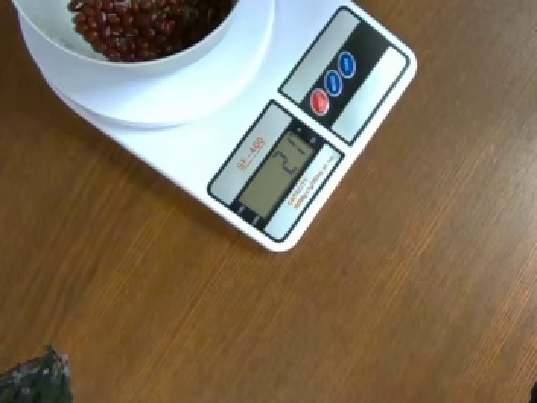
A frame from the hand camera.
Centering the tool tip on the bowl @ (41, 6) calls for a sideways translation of 0.13 meters left.
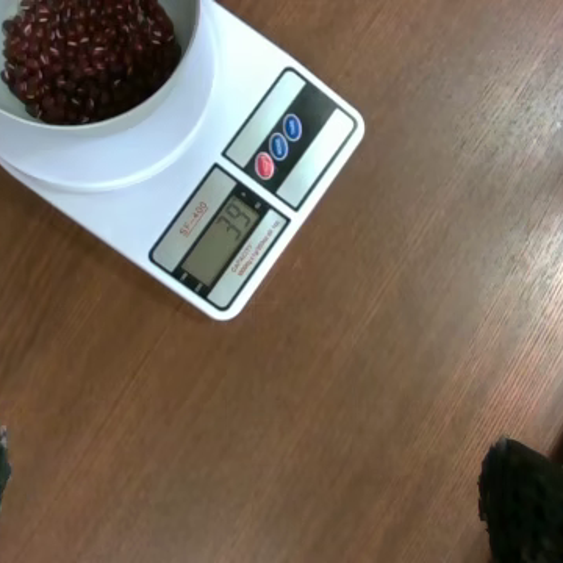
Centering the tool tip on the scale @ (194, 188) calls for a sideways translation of 0.03 meters left.
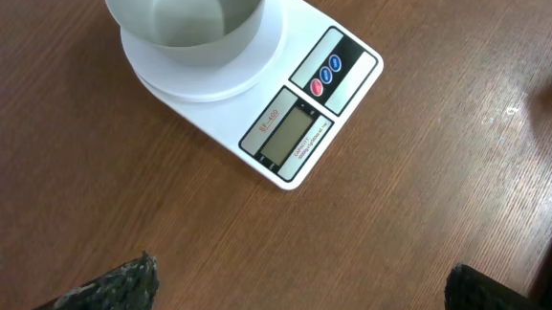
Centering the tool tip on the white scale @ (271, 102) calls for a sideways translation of 0.03 meters left.
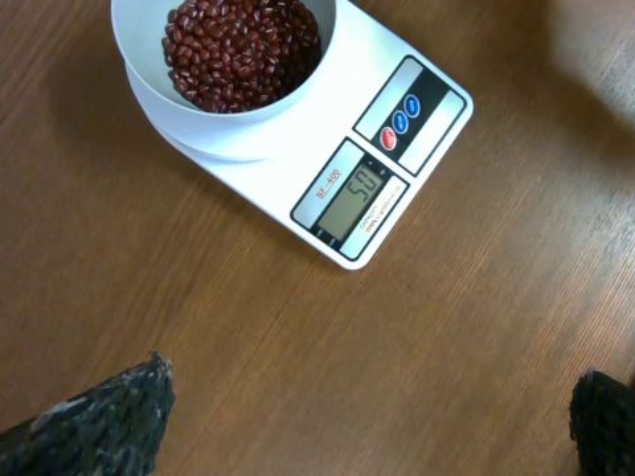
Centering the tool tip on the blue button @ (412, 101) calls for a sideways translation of 0.02 meters right.
